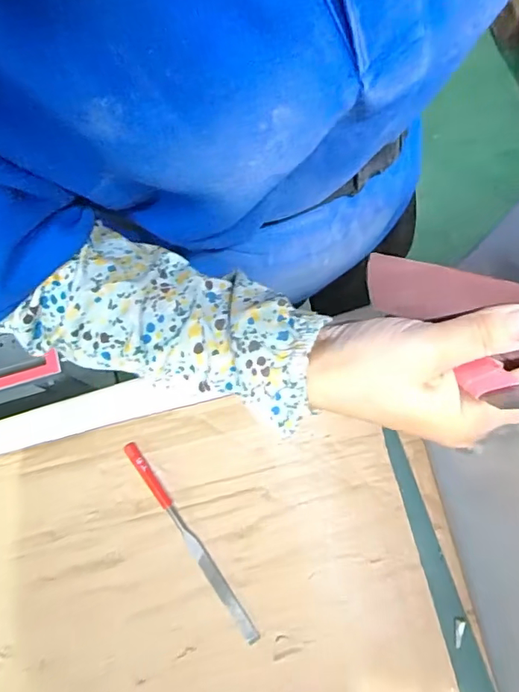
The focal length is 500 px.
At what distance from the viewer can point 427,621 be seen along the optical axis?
0.388 metres

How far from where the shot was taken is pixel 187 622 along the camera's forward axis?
393 millimetres

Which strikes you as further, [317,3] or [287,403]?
[287,403]

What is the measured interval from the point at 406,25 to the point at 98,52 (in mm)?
116

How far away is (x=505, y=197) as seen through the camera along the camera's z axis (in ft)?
3.874

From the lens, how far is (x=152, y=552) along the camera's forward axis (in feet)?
1.342

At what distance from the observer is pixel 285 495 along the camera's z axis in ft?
1.358

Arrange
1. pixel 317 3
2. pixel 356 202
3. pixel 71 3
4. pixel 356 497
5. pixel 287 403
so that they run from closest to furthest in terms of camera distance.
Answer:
pixel 71 3
pixel 317 3
pixel 287 403
pixel 356 202
pixel 356 497

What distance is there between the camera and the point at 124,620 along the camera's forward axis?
393 mm

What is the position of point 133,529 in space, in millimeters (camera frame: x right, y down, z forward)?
(-103, 150, 411)

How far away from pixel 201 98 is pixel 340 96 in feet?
0.197

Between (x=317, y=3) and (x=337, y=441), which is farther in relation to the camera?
(x=337, y=441)

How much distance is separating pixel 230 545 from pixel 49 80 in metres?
0.342

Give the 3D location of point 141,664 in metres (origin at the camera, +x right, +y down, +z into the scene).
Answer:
(-0.090, 0.243, 0.385)

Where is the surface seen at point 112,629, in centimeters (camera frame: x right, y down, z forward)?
(-11.4, 22.0, 39.1)

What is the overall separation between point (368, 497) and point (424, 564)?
67mm

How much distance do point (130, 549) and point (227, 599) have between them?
0.285ft

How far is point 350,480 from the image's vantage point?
41.6cm

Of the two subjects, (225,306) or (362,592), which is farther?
(362,592)

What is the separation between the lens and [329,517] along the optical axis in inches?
16.16

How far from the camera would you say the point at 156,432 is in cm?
42.3

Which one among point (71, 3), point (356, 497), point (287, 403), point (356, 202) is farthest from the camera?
point (356, 497)

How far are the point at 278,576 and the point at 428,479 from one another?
14.5 cm
